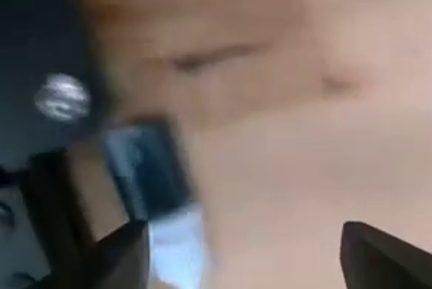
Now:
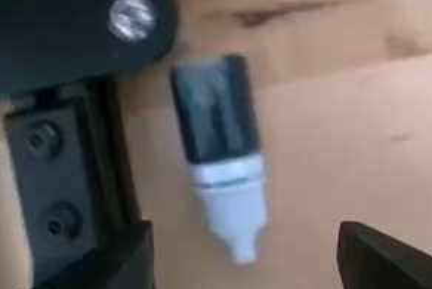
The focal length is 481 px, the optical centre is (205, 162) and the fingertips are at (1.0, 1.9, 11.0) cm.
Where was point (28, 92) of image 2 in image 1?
out of view
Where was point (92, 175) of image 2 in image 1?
[48, 248]
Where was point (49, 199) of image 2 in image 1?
[10, 272]
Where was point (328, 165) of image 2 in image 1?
[267, 204]
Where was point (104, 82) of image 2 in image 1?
[48, 153]
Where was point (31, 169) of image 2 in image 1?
out of view
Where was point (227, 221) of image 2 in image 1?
[173, 269]
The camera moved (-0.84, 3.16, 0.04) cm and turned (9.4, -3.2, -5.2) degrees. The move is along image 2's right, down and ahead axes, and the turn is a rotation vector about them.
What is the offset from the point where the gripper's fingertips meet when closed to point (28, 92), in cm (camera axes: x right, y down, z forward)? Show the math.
Same point in image 1: out of view, so can't triangulate
Depth ≈ 11.3 cm
Right of the camera = (x - centre x) · depth / focal length = (28 - 205) · 11.3 / 481 = -4.2 cm
Down from the camera = (y - centre y) · depth / focal length = (92 - 162) · 11.3 / 481 = -1.6 cm
From the fingertips = (right, down, depth) - fingertips = (-4.2, -1.6, 11.3) - (1.0, 1.9, 11.0) = (-5.2, -3.5, 0.3) cm
Would closing now pinch that exact spot? no
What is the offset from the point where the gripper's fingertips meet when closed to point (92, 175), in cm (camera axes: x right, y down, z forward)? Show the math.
Same point in image 1: (48, 248)
Lens distortion: small
Without the rotation = (48, 248) rotated by (-9.4, 3.2, 5.2) degrees = (61, 316)
Shift in y = 316 - 175 = 141 px
Pixels from centre = 316 - 162 = 154 px
Depth = (focal length · move down - pixels from centre · move ahead) / shift = (481 · 3.16 - 154 · 0.04) / 141 = (1519.96 - 6.16) / 141 = 1513.8 / 141 = 10.7 cm
Right of the camera = (x - centre x) · depth / focal length = (92 - 205) · 10.7 / 481 = -2.5 cm
Down from the camera = (y - centre y) · depth / focal length = (175 - 162) · 10.7 / 481 = 0.3 cm
From the fingertips = (right, down, depth) - fingertips = (-2.5, 0.3, 10.7) - (1.0, 1.9, 11.0) = (-3.5, -1.6, -0.3) cm
Would closing now pinch that exact spot? maybe
